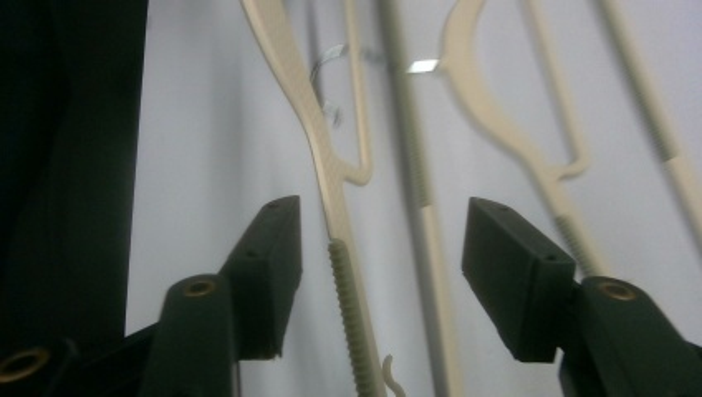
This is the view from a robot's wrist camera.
nearer the camera? the point at (90, 313) or the point at (558, 75) point at (90, 313)
Find the depth of the point at (525, 108). Answer in centimetres. Number only. 21.6
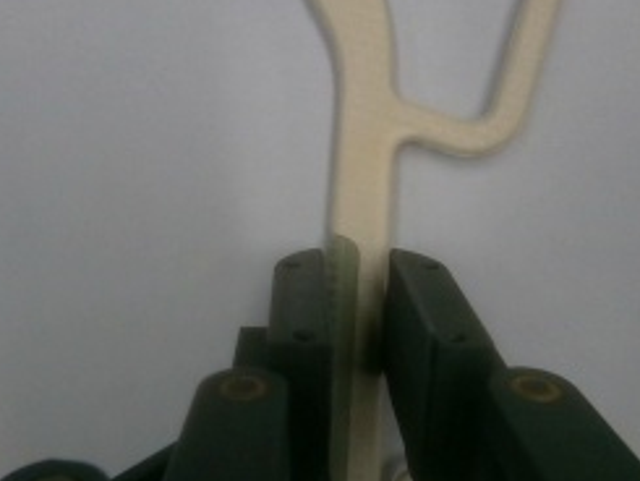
Find the depth of the point at (257, 184). Answer in centimetres. Number only. 11.4
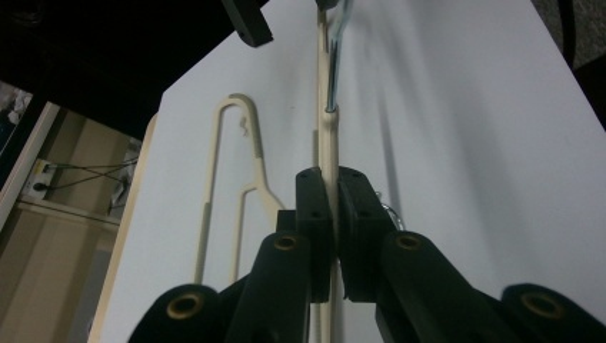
Find the depth of the point at (277, 189). Answer in centimetres. Number only. 26.9
